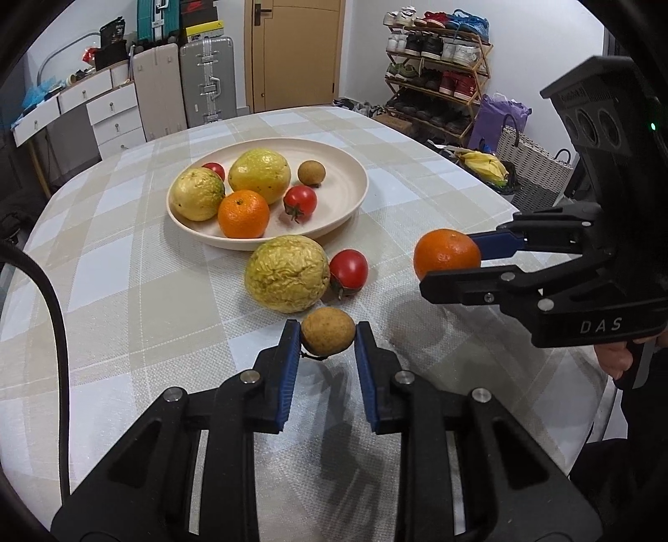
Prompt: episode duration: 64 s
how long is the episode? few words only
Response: 64 seconds

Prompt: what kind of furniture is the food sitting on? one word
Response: Table

Prompt: please estimate depth for the longan at x=328, y=337
I need it in inches. Just the number.
Response: 4.6

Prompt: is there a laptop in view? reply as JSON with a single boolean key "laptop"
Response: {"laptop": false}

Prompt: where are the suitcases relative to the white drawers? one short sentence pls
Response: The suitcases stand next to the white drawers.

Prompt: At what distance from the camera does the surface at x=149, y=370 appear (inches)? Just the number.
Response: 5.6

